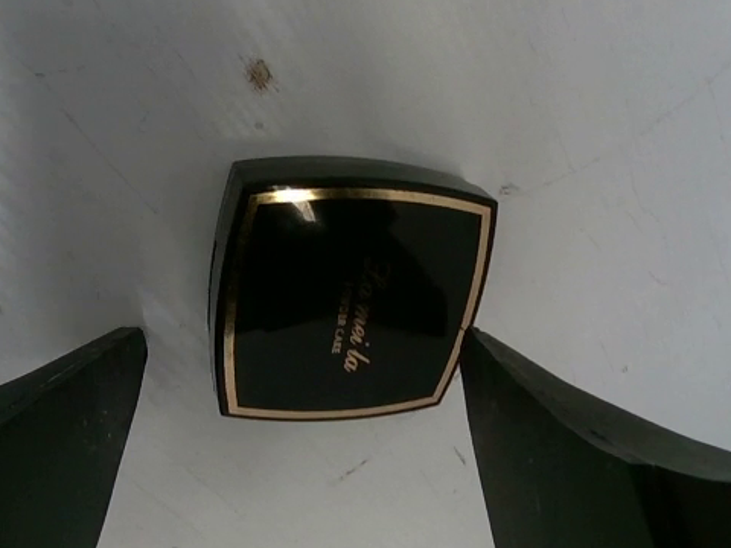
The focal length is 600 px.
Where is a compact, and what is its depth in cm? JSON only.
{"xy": [351, 262], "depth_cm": 13.5}
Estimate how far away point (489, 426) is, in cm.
12.3
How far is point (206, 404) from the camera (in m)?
0.17
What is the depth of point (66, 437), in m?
0.10
